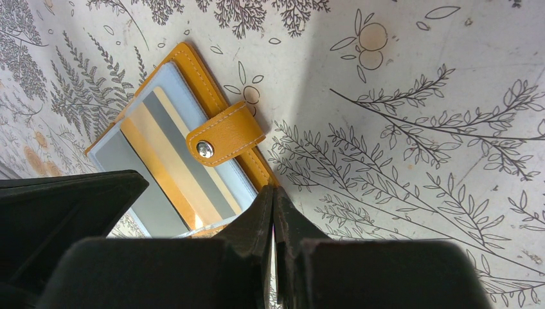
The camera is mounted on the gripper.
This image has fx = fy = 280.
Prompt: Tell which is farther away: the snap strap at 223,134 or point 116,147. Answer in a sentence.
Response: The more distant is point 116,147.

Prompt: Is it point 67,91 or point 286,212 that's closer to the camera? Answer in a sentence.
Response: I'd say point 286,212.

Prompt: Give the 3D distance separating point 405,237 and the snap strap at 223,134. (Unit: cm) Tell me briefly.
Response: Around 9.7 cm, point to point.

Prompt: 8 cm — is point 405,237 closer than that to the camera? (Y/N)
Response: N.

